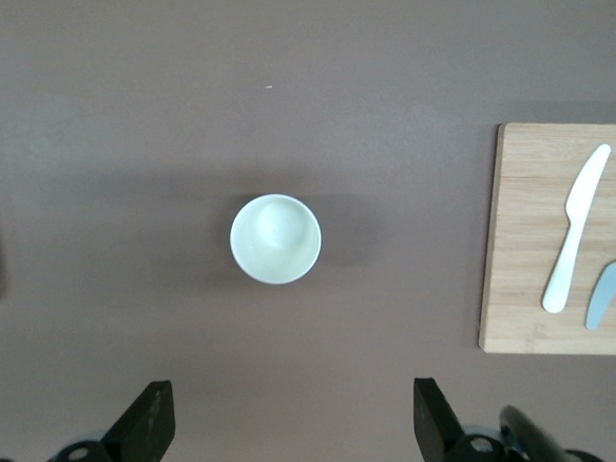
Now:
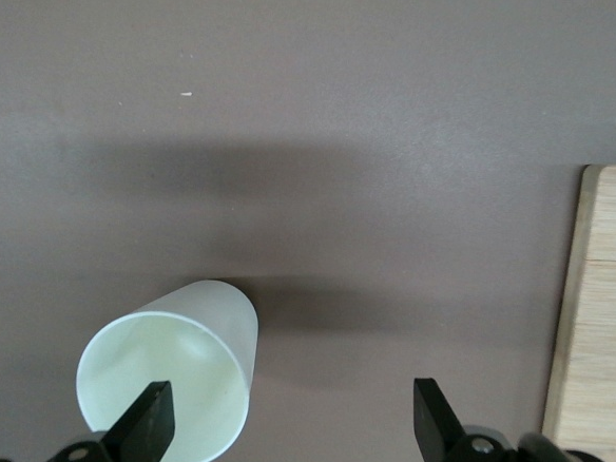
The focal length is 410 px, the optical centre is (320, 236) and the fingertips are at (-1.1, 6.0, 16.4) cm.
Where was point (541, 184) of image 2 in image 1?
[475, 136]
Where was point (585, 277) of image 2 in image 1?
[501, 187]
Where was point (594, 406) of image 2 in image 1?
[510, 266]
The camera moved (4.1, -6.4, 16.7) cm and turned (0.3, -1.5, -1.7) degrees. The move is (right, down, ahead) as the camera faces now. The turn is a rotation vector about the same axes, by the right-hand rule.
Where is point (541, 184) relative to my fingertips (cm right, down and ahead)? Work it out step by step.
Match in image 1: (475, 136)
Lens distortion: small
With the camera's turn undone = (475, 136) rotated by (-0.3, 1.5, 1.7) degrees = (490, 142)
Parallax in x = 490 − 541 = -51 px
Pixels from centre = 490 − 320 = 170 px
Depth = (focal length × move right − pixels from centre × move ahead) / parallax = (410 × 4.1 − 170 × 16.7) / (-51) = (1681 − 2839) / (-51) = -1158 / (-51) = 22.7 cm
Right of the camera ≈ 12.4 cm
Down from the camera ≈ -3.0 cm
From the fingertips = (right, down, depth) − fingertips = (12.4, -3.0, 22.7) − (-1.1, 6.0, 16.4) = (13.5, -9.0, 6.3) cm
Between the fingers? no
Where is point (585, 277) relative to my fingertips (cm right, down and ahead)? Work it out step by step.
Match in image 1: (501, 187)
Lens distortion: small
With the camera's turn undone = (501, 187) rotated by (-0.3, 1.5, 1.7) degrees = (515, 194)
Parallax in y = 194 − 277 = -83 px
Pixels from centre = 194 − 236 = -42 px
Depth = (focal length × move down − pixels from centre × move ahead) / parallax = (410 × (-6.4) − (-42) × 16.7) / (-83) = (-2624 − (-701.4)) / (-83) = -1922.6 / (-83) = 23.2 cm
Right of the camera ≈ 15.3 cm
Down from the camera ≈ 2.3 cm
From the fingertips = (right, down, depth) − fingertips = (15.3, 2.3, 23.2) − (-1.1, 6.0, 16.4) = (16.4, -3.7, 6.8) cm
Between the fingers? no
